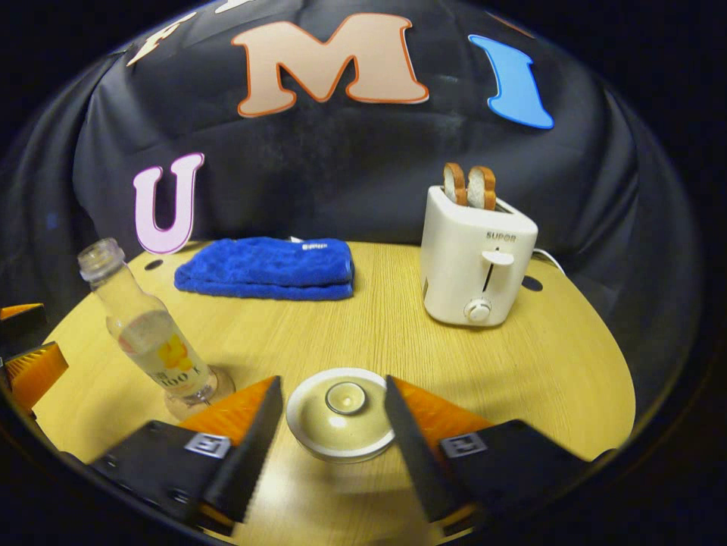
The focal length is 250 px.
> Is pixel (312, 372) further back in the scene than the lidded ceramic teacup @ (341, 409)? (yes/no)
Yes
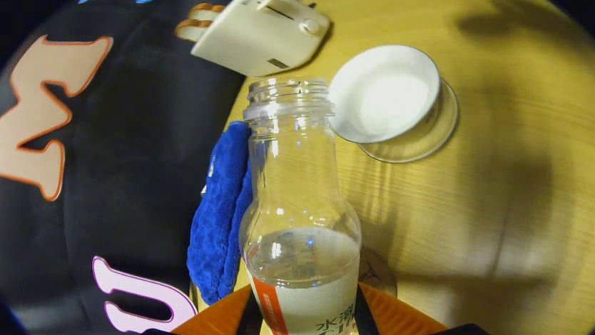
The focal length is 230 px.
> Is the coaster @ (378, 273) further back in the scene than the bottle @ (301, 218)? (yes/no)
Yes
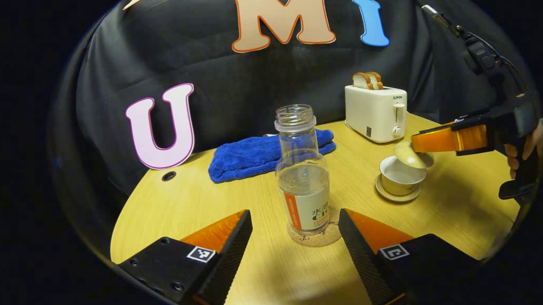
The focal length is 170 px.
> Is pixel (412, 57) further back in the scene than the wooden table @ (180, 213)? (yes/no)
Yes
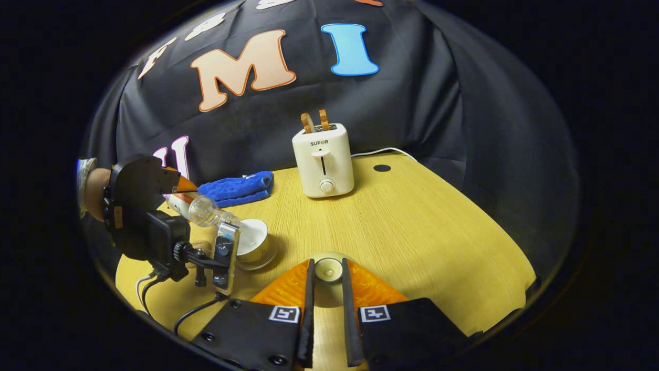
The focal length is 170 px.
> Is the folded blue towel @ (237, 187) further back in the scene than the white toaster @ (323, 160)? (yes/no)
Yes
